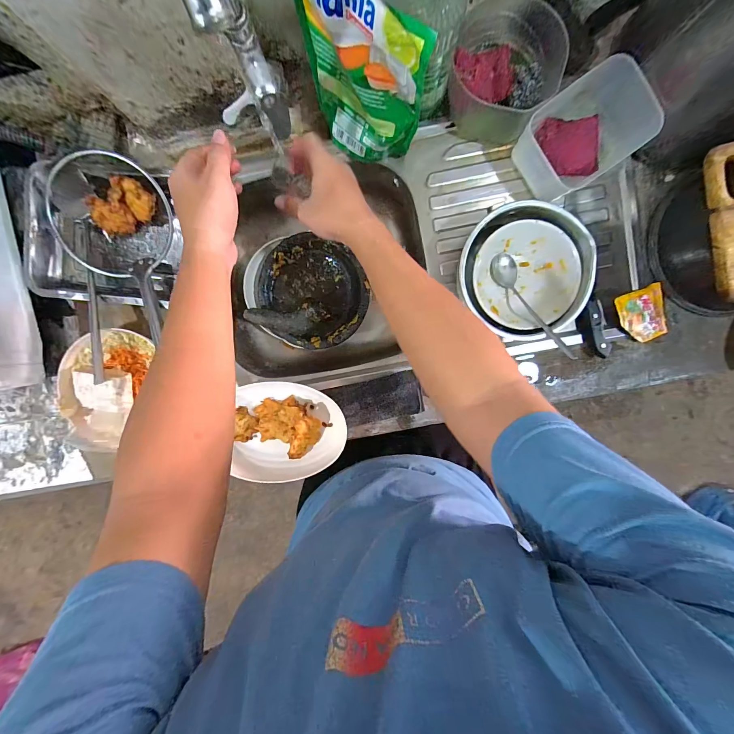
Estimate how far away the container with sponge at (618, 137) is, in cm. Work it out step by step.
Endpoints: (521, 176), (649, 84)
Physical size ~ 23.7 cm
Size in the image = sqrt((649 - 521)**2 + (176 - 84)**2) = 158 px
Focal length ~ 330 px
Depth = focal length * physical size / size in the image = 330 * 23.7 / 158 = 49.5 cm
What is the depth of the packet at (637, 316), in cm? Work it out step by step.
Endpoints: (635, 290), (654, 340)
Physical size ~ 8.7 cm
Size in the image = sqrt((654 - 635)**2 + (340 - 290)**2) = 53 px
Depth = focal length * physical size / size in the image = 330 * 8.7 / 53 = 54.2 cm
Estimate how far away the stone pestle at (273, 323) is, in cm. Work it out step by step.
Endpoints: (244, 319), (312, 322)
Physical size ~ 12.0 cm
Size in the image = sqrt((312 - 244)**2 + (322 - 319)**2) = 68 px
Depth = focal length * physical size / size in the image = 330 * 12.0 / 68 = 58.2 cm
